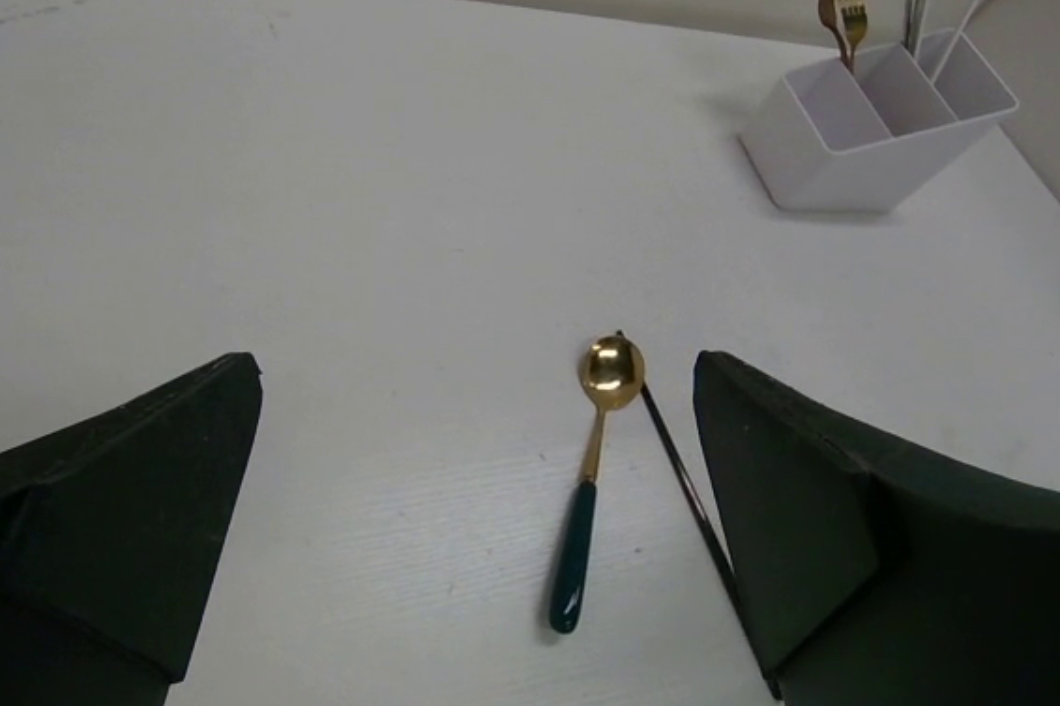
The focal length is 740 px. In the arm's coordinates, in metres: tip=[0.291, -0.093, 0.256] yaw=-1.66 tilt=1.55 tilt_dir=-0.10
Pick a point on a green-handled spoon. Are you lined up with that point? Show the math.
Green-handled spoon: pixel (592, 474)
Going straight down, the gripper lands at: (324, 635)
Gap right in the image ≈ 0.139 m
Gap up in the image ≈ 0.093 m
Image right, in the arm's axes = (cos(yaw), sin(yaw)) = (cos(-1.66), sin(-1.66)) = (-0.089, -0.996)
Image up, in the arm's axes = (-sin(yaw), cos(yaw)) = (0.996, -0.089)
Move = gap right × image right + gap up × image up = 0.139 × (-0.089, -0.996) + 0.093 × (0.996, -0.089) = (0.080, -0.147) m
Goal = tip + move = (0.291, -0.093) + (0.080, -0.147) = (0.371, -0.240) m
Distance to move = √(0.080² + (-0.147)²) = 0.167 m
Lined up (within 0.02 m)? 0.167 ≥ 0.02, so no
